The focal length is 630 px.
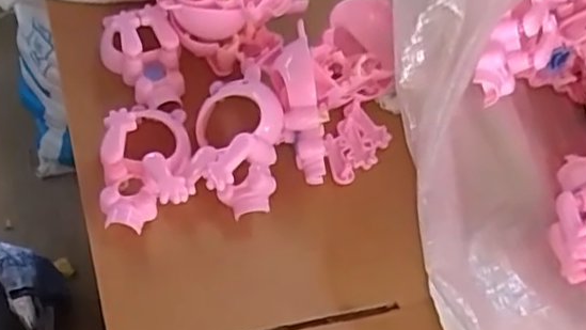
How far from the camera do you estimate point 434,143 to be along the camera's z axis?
0.378 metres

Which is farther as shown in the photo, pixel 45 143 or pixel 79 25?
pixel 45 143

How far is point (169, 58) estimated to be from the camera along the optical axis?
455mm

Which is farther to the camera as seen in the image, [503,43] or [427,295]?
[503,43]

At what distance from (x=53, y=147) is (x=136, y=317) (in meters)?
0.610

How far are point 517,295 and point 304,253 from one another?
120 millimetres

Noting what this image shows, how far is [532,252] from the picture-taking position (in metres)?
0.403

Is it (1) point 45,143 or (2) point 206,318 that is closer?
(2) point 206,318

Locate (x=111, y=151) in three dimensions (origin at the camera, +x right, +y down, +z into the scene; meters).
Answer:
(-0.115, -0.009, 0.387)

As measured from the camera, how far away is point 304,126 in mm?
421

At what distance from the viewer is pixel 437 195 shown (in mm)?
371

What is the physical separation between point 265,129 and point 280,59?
5.1 cm

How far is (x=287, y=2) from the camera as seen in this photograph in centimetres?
44.7

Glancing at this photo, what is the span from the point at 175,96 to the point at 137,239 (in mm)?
113

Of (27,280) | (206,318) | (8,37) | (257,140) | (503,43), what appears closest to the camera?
(206,318)

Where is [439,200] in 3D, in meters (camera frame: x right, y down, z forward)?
(0.077, 0.021, 0.370)

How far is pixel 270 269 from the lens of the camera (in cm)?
39.6

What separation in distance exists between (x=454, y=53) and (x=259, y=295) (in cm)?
17.6

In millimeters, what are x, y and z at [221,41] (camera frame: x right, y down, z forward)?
(-53, -88, 462)

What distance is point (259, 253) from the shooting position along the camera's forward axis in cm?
40.2

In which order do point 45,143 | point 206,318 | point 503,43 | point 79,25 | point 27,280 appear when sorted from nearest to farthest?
point 206,318, point 503,43, point 79,25, point 27,280, point 45,143

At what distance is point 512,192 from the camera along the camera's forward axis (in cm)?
42.5

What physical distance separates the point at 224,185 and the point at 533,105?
237 millimetres
